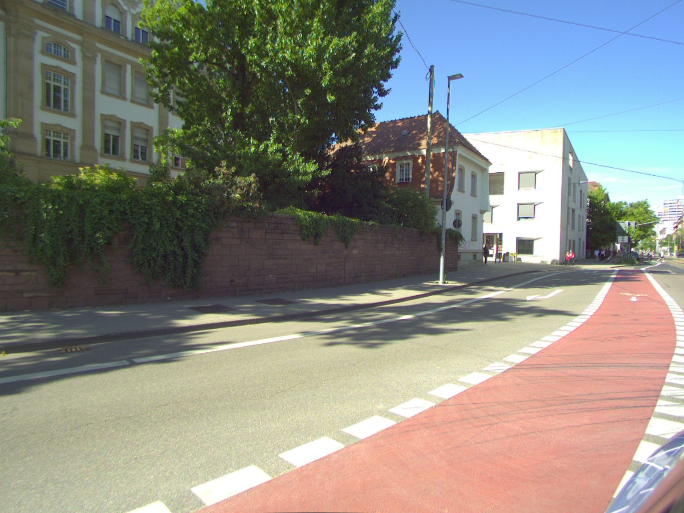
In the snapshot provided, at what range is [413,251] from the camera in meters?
21.3

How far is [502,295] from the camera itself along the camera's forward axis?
15.0m

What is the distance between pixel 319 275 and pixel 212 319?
21.0 ft

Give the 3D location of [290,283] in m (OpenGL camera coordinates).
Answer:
(-1.67, -0.83, -13.62)

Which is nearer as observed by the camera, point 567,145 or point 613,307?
point 613,307

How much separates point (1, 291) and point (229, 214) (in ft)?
17.8

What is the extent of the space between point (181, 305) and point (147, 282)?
1062 millimetres

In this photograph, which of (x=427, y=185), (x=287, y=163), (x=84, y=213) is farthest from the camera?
(x=427, y=185)

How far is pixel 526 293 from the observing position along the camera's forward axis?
1556 centimetres

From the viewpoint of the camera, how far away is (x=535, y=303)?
12.8 metres

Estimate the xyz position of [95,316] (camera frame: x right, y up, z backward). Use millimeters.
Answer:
(-4941, -1155, -8252)

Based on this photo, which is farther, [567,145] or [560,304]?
[567,145]

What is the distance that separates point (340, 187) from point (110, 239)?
37.7 feet

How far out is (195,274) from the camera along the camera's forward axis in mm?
10691

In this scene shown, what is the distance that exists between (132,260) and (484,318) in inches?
327

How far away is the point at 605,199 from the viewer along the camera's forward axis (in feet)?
246

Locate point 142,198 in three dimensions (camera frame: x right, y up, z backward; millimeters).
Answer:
(-4757, 1337, -9838)

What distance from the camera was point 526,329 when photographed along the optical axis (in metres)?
8.58

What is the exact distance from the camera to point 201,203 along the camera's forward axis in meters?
10.8

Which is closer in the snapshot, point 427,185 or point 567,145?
point 427,185

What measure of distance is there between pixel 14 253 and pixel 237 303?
485 centimetres

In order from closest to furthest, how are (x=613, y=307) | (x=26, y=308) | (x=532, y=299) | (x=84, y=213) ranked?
(x=26, y=308), (x=84, y=213), (x=613, y=307), (x=532, y=299)

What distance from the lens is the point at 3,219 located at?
817cm
